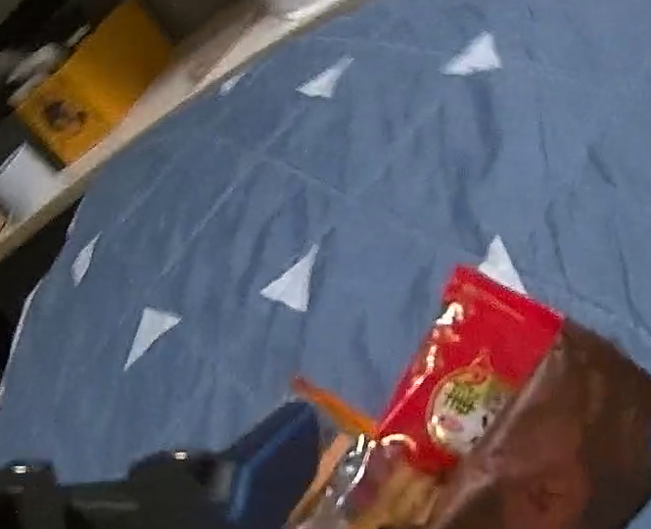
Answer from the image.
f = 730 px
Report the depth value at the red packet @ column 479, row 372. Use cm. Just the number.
21.3
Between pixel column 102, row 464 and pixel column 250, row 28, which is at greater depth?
pixel column 250, row 28
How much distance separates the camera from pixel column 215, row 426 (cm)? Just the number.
30.8
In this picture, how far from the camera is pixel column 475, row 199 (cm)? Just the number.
29.6
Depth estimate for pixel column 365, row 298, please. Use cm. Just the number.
30.0
